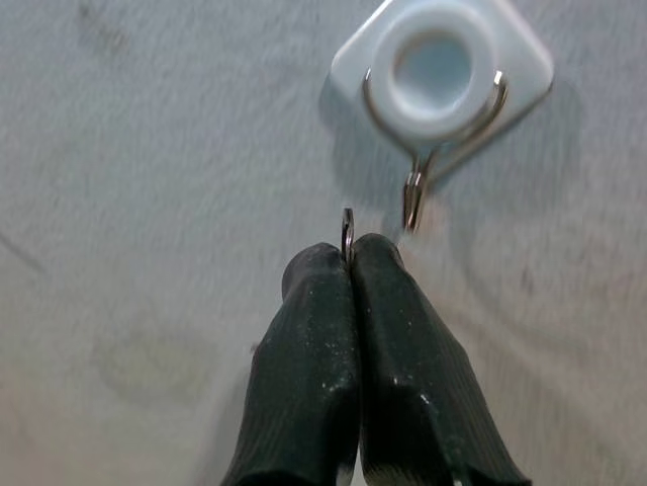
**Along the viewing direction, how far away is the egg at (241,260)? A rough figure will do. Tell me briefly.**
I don't see the egg anywhere in the frame.

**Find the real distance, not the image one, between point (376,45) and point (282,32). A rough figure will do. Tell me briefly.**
Looks like 3 centimetres.

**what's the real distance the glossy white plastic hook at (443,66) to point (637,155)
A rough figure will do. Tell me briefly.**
Estimated: 5 centimetres.

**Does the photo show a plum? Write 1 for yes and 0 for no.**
0

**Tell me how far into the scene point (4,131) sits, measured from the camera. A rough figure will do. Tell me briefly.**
Looks like 17 centimetres.

